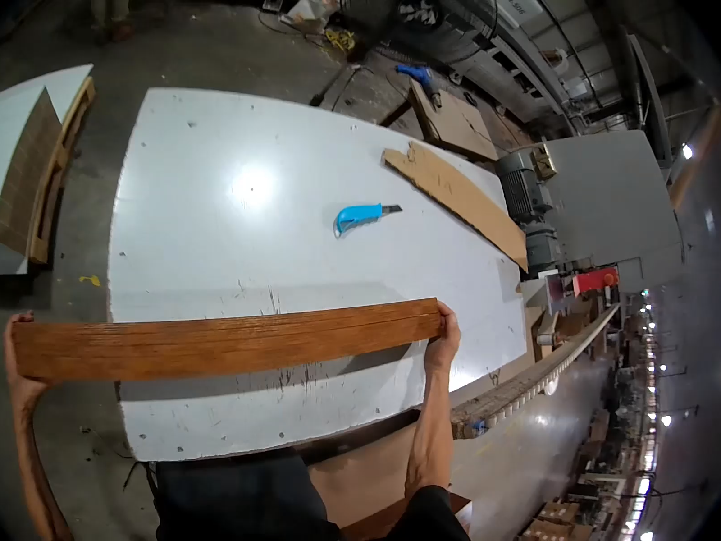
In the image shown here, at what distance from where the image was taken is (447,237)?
2.399 ft

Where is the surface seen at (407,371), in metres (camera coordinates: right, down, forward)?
(0.105, 0.221, 0.581)

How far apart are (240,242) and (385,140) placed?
460 mm

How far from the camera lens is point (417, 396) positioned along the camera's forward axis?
1.908ft

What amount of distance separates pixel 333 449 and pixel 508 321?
3.268 feet

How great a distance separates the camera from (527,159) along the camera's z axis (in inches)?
43.38

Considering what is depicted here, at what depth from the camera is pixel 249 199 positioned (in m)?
0.459

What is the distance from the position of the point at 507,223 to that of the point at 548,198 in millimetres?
376

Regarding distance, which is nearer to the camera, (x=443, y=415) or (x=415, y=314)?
(x=443, y=415)

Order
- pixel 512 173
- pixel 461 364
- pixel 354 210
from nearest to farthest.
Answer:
pixel 354 210
pixel 461 364
pixel 512 173

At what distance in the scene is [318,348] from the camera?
40.1 centimetres

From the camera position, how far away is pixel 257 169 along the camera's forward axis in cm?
47.6

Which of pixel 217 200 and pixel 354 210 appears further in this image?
pixel 354 210

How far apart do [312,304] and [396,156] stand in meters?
0.429

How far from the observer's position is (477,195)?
2.785 ft

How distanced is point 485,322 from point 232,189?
2.501 ft

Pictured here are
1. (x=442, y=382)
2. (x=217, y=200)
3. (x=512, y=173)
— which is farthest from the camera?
(x=512, y=173)

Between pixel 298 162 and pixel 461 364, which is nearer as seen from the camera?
pixel 298 162

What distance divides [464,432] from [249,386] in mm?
467

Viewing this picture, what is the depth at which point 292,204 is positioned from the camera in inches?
19.75

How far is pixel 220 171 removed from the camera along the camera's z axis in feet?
1.441

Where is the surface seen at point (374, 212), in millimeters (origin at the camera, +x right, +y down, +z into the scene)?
(30, -123, 590)

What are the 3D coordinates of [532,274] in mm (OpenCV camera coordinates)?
(735, 14, 1029)
